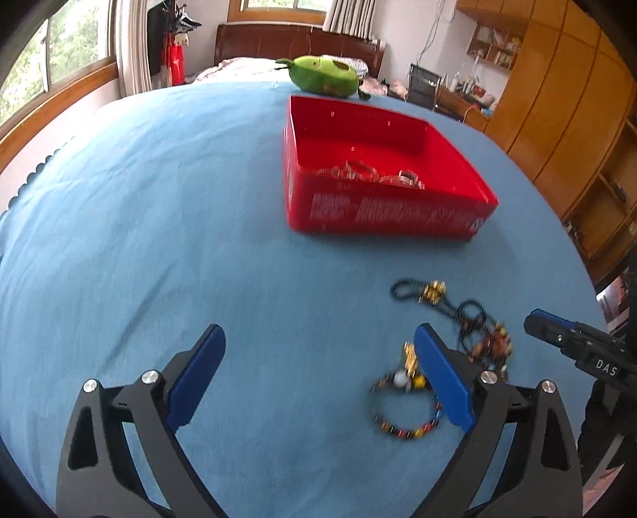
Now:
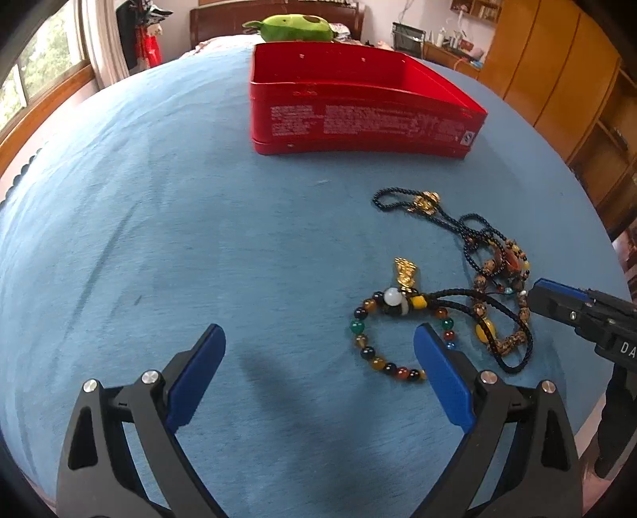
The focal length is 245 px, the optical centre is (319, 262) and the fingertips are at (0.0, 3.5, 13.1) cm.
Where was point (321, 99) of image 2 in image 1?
[358, 193]
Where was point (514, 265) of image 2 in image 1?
[499, 349]
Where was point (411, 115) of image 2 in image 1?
[432, 208]
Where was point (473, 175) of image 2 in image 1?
[476, 259]
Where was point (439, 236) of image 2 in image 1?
[441, 323]
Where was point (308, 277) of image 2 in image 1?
[334, 359]
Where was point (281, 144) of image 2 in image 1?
[315, 226]
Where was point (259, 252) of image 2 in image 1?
[292, 332]
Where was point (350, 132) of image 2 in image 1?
[377, 221]
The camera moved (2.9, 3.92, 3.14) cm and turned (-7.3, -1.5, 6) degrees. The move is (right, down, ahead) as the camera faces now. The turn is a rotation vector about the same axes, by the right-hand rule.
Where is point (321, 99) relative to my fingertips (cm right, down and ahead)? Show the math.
Match in image 1: (358, 193)
Lens distortion: too large to triangulate
Depth by eye: about 16.2 cm
Right of the camera: about 0.2 cm
Down from the camera: about -12.7 cm
From the fingertips = (right, down, depth) - fingertips = (0.2, -12.7, 16.2) - (0.0, 3.5, 13.1) = (0.2, -16.2, 3.1) cm
Between the fingers? no
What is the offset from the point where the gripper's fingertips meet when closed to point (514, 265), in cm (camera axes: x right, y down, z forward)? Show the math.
Match in image 1: (499, 349)
Lens distortion: too large to triangulate
Depth by eye: about 15.7 cm
Right of the camera: about 16.4 cm
Down from the camera: about 0.3 cm
From the fingertips = (right, down, depth) - fingertips = (16.4, 0.3, 15.7) - (0.0, 3.5, 13.1) = (16.4, -3.2, 2.6) cm
Between the fingers? no
